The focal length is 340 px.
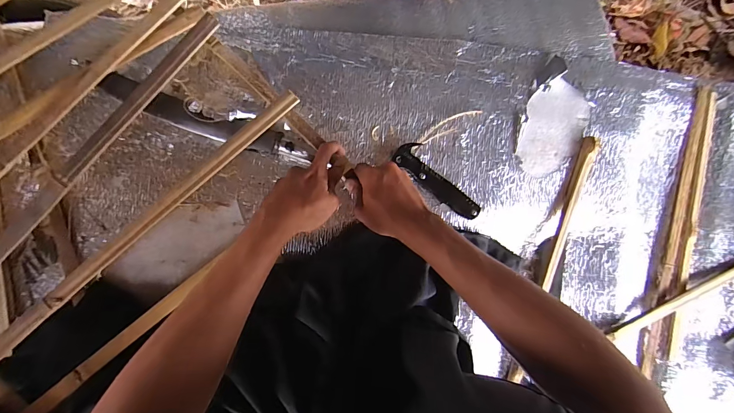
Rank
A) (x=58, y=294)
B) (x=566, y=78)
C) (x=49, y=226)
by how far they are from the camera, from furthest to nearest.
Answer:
(x=566, y=78) → (x=49, y=226) → (x=58, y=294)

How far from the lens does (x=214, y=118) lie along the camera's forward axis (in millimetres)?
492

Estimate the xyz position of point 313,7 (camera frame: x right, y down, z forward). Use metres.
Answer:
(-0.086, -0.321, 0.555)

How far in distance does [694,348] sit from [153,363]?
0.846 m

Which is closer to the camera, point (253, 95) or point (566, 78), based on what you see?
point (253, 95)

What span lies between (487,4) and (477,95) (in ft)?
0.565

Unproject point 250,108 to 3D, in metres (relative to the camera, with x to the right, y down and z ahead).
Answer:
(-0.169, -0.142, 0.500)

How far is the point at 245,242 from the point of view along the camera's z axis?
14.10 inches

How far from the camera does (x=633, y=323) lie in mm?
604

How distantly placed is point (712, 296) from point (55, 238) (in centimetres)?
107.4

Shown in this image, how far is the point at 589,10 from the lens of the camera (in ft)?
1.945

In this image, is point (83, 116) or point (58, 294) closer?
point (58, 294)

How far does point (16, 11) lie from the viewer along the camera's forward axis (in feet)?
1.645

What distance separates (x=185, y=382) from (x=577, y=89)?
0.663 metres

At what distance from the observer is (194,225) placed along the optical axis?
49.8cm

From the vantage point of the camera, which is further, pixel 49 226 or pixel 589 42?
pixel 589 42

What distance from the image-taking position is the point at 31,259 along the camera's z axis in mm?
481

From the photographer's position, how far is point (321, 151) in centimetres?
46.8

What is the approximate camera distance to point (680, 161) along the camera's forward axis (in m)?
0.610

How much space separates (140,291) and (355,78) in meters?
0.447

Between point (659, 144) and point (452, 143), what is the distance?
0.381 meters

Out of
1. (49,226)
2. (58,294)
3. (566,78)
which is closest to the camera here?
(58,294)

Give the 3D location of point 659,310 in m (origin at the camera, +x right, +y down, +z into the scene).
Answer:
(0.514, 0.184, 0.604)
